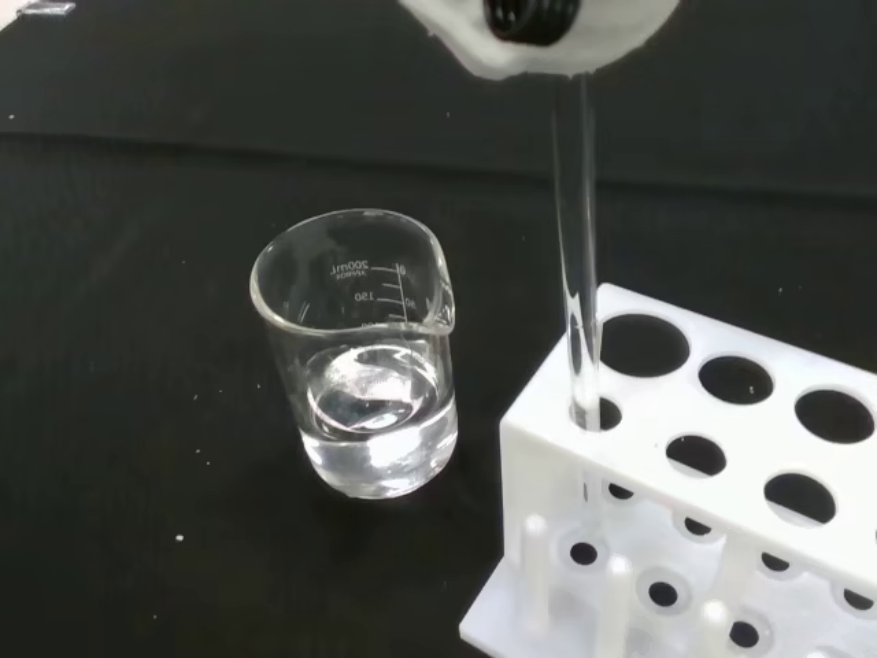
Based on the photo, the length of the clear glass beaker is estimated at 11.3cm.
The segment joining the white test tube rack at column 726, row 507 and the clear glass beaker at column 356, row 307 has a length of 17.1cm.
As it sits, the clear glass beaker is 10.0cm tall.
